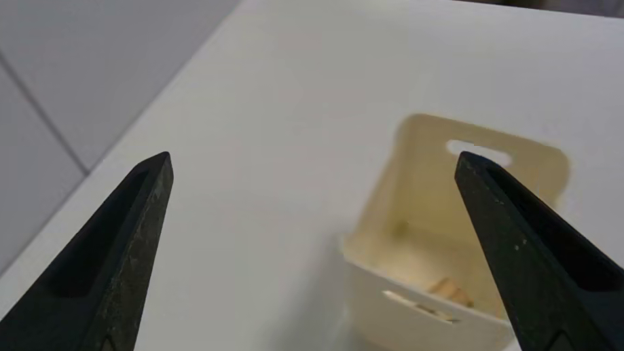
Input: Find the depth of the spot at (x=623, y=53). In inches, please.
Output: 19.3in
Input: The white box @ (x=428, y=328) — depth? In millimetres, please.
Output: 256mm
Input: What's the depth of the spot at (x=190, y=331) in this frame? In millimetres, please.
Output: 342mm
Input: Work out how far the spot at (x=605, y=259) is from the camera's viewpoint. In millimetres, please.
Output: 88mm
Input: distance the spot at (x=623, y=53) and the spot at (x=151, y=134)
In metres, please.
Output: 0.520m
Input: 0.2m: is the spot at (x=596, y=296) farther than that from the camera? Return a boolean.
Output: false
